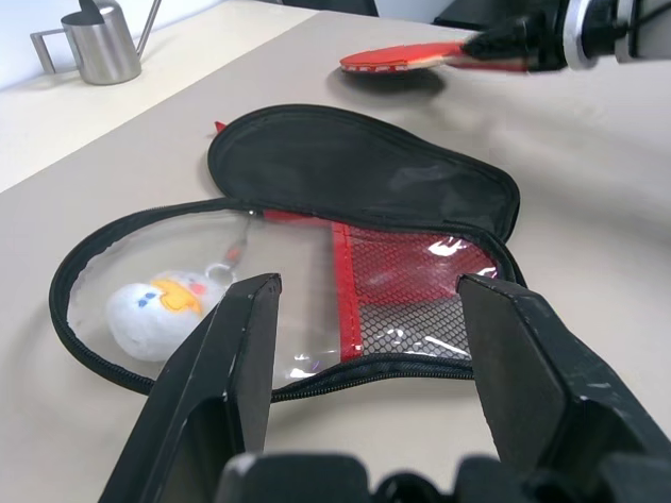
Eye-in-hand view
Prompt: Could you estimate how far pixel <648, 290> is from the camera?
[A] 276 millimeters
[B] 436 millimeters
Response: A

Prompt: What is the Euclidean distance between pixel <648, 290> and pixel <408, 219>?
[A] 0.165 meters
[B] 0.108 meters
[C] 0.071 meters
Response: A

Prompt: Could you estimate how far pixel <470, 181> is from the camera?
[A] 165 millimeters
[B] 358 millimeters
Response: B

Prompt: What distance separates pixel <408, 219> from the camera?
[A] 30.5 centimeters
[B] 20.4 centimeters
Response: A

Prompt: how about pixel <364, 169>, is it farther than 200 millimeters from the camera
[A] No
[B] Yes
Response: B

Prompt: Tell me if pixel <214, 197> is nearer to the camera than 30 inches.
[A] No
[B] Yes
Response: B

